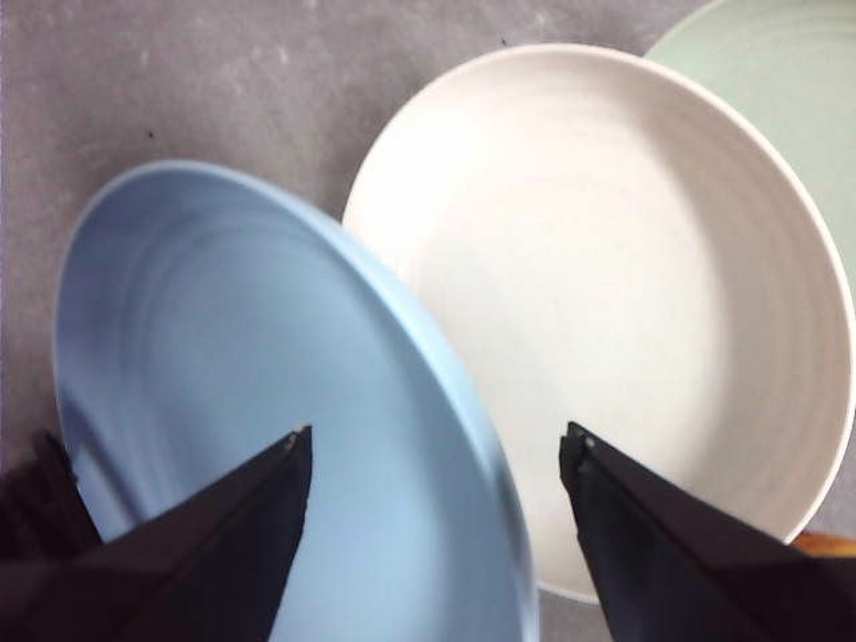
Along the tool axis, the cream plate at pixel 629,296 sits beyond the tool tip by 9.2 cm.
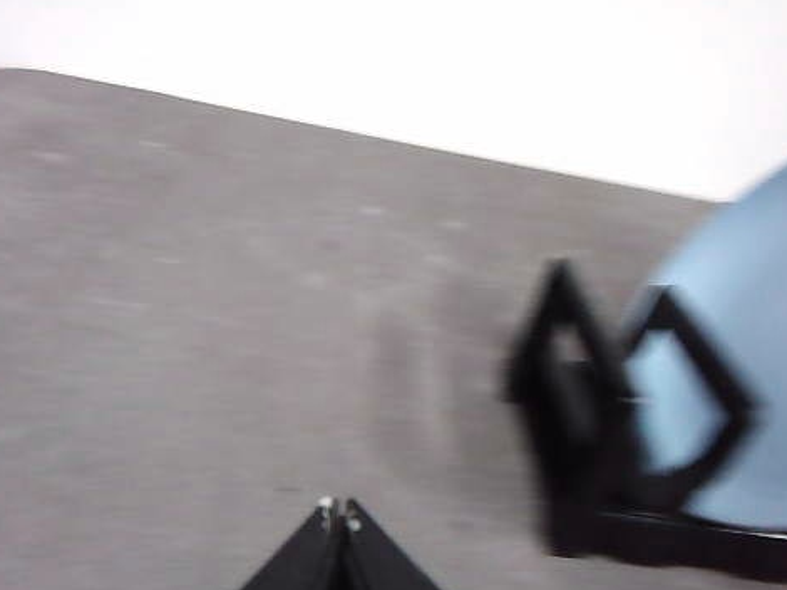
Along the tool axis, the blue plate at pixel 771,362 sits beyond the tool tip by 21.6 cm.
